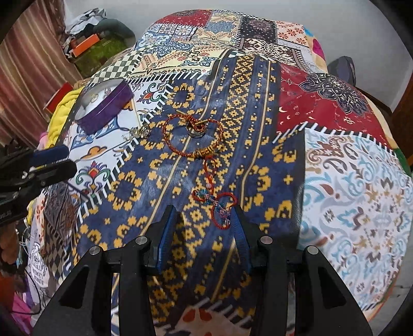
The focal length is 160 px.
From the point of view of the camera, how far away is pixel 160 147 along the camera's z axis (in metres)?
0.17

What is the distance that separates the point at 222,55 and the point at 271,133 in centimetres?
17.4

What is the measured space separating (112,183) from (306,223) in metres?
0.18

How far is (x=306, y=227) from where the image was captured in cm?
7.5

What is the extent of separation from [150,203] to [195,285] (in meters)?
0.08

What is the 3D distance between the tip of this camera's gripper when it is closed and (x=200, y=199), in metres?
0.01

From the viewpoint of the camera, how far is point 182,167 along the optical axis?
0.499 ft

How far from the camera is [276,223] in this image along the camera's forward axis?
87mm

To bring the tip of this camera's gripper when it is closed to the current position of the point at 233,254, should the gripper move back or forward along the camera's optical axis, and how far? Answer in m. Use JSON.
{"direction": "back", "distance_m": 0.026}

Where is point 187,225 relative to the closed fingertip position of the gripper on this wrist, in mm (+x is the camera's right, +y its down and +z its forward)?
(-12, 8, -5)

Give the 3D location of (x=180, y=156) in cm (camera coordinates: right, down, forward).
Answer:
(-2.0, -1.4, 15.7)

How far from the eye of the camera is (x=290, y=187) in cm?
9.3

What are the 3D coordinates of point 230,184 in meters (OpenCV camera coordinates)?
(0.026, 0.012, 0.138)

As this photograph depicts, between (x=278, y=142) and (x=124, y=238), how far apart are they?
0.16m

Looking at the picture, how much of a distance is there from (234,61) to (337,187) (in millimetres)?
209

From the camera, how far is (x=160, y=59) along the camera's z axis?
232mm

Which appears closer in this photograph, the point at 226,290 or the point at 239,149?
the point at 226,290

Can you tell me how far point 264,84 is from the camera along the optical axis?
0.574 ft

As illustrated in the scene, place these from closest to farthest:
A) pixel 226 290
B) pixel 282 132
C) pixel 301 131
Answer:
pixel 226 290 → pixel 301 131 → pixel 282 132

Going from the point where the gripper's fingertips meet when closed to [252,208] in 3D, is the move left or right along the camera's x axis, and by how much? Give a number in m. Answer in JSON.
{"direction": "right", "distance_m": 0.035}

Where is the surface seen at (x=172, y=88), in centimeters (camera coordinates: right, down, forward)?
(-4.1, -12.0, 20.7)

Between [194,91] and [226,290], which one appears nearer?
[226,290]

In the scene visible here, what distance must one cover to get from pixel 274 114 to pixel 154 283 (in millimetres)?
202

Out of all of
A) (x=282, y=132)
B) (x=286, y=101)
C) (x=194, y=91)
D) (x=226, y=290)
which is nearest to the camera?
(x=226, y=290)

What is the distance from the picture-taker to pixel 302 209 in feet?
0.27

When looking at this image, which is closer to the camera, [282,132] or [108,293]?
[108,293]

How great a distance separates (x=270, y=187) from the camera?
0.341 ft
